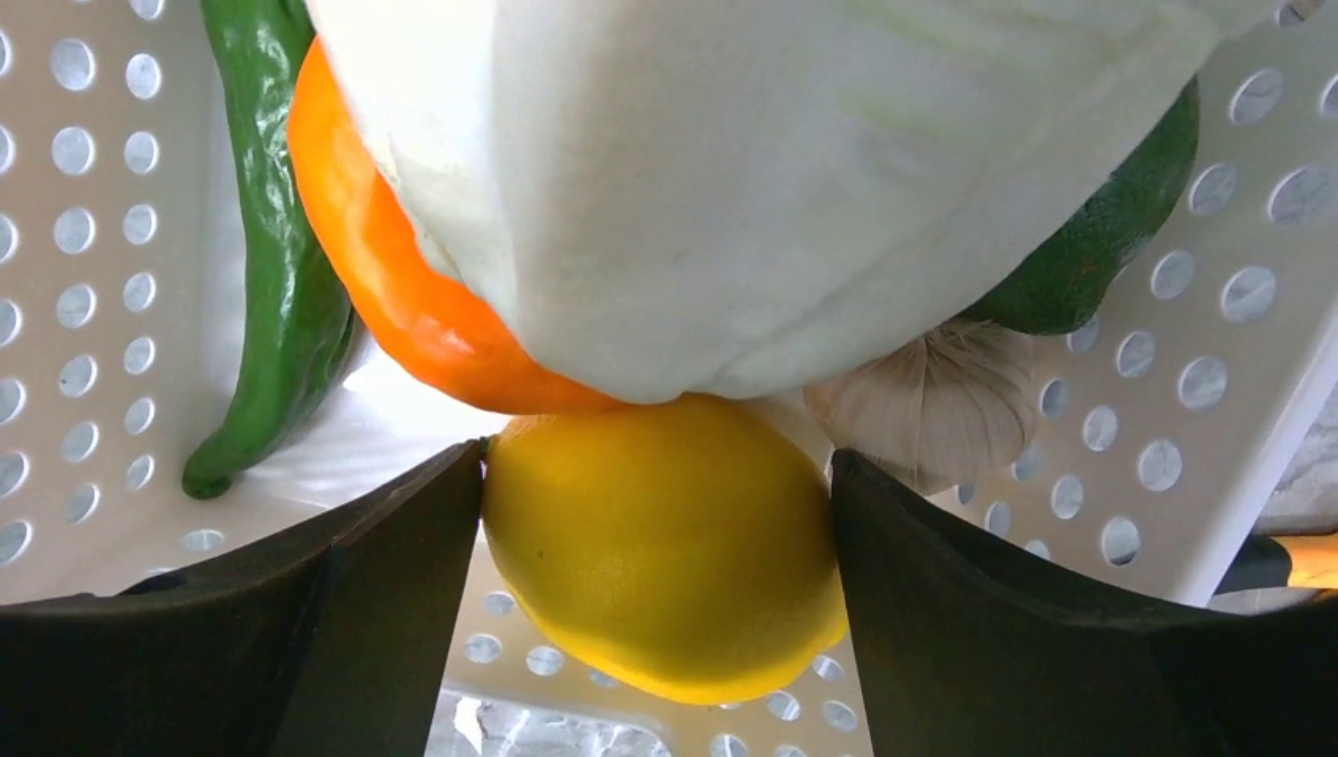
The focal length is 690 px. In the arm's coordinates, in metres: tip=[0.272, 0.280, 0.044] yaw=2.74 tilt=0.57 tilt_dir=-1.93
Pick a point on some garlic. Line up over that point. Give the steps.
Garlic: pixel (931, 409)
Spot straight below the gripper: (655, 461)
Gap right in the image ≈ 0.055 m
Gap up in the image ≈ 0.017 m
Image right, in the arm's axes = (cos(yaw), sin(yaw)) = (cos(2.74), sin(2.74)) = (-0.920, 0.391)
Image up, in the arm's axes = (-sin(yaw), cos(yaw)) = (-0.391, -0.920)
Move = gap right × image right + gap up × image up = 0.055 × (-0.920, 0.391) + 0.017 × (-0.391, -0.920) = (-0.057, 0.006) m
New position = tip + move = (0.272, 0.280) + (-0.057, 0.006) = (0.215, 0.286) m
Distance to move = √((-0.057)² + 0.006²) = 0.057 m
Lined up already (within 0.02 m)? 0.057 ≥ 0.02, so no
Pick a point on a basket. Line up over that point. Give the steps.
Basket: pixel (1182, 390)
Spot straight below the gripper: (655, 461)
Gap right in the image ≈ 0.089 m
Gap up in the image ≈ 0.027 m
Image right, in the arm's axes = (cos(yaw), sin(yaw)) = (cos(2.74), sin(2.74)) = (-0.920, 0.391)
Image up, in the arm's axes = (-sin(yaw), cos(yaw)) = (-0.391, -0.920)
Move = gap right × image right + gap up × image up = 0.089 × (-0.920, 0.391) + 0.027 × (-0.391, -0.920) = (-0.092, 0.010) m
New position = tip + move = (0.272, 0.280) + (-0.092, 0.010) = (0.180, 0.290) m
Distance to move = √((-0.092)² + 0.010²) = 0.093 m
Lined up already (within 0.02 m)? 0.093 ≥ 0.02, so no
